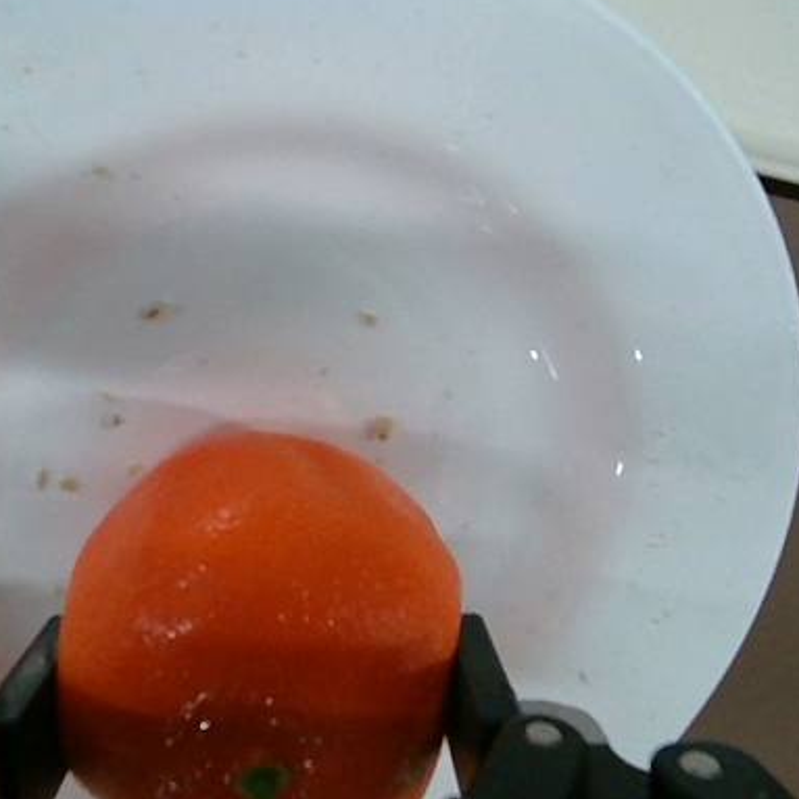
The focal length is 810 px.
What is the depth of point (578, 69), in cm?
14.2
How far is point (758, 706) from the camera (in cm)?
24.5
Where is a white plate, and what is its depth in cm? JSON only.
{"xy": [268, 147], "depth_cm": 14.9}
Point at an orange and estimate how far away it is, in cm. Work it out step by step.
Location: (257, 606)
Opposite edges: (61, 633), (457, 633)
Apparent size = 457 − 61 = 396 px
Physical size ≈ 6.2 cm
Distance = focal length × physical size ÷ apparent size = 810 × 6.2 ÷ 396 = 12.7 cm
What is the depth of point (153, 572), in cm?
11.9
